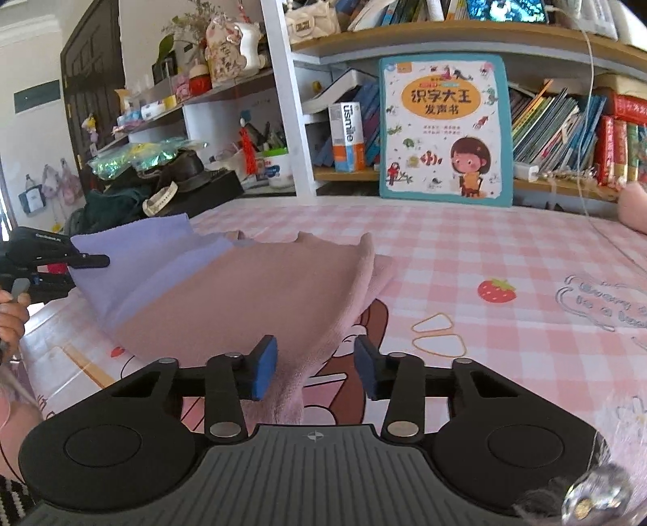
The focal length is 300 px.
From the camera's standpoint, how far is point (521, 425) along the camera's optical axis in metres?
0.05

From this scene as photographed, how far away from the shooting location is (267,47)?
55.2 cm

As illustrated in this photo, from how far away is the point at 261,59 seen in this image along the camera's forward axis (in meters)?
0.56

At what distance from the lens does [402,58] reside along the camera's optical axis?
454 millimetres

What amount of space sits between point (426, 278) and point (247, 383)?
0.23 metres

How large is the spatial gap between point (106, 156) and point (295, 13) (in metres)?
0.61

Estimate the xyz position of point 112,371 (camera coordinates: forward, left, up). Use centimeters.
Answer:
(21.5, 17.9, -9.0)

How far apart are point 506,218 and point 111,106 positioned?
1998 mm

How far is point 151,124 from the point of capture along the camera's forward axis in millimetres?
927

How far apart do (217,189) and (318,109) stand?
311 mm

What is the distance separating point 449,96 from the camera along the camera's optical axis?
17.00 inches

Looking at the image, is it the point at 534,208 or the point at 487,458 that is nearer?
the point at 487,458

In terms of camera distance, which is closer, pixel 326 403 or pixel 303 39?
pixel 326 403

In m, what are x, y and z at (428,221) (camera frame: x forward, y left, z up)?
(0.409, -0.165, 0.070)

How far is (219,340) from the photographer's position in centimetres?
20.7

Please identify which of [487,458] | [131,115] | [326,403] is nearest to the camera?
[487,458]

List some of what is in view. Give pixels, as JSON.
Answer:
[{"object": "dusty-pink garment", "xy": [259, 299]}, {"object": "bookshelf", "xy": [566, 117]}]

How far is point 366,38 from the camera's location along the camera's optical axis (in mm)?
441
